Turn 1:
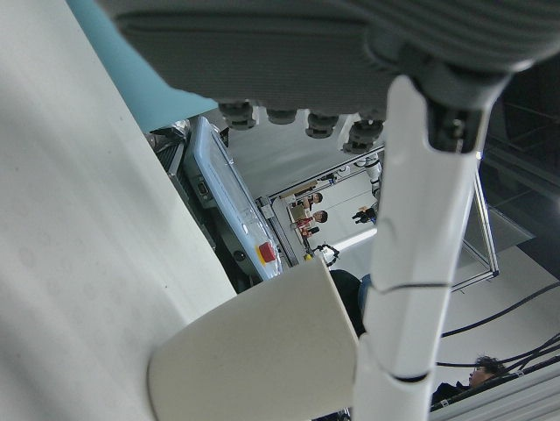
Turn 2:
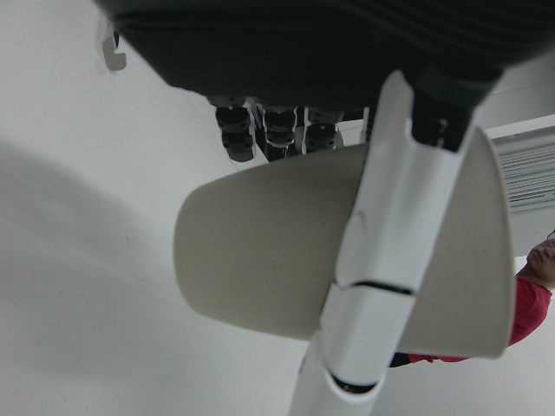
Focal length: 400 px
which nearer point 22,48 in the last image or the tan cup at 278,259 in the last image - The tan cup at 278,259 in the last image
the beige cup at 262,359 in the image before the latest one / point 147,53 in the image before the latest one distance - 145mm
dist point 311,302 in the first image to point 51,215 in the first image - 128mm
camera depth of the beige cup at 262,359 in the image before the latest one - 185mm
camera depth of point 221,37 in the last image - 79mm
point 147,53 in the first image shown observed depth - 82mm
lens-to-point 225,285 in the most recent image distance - 121mm
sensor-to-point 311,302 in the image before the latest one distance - 187mm
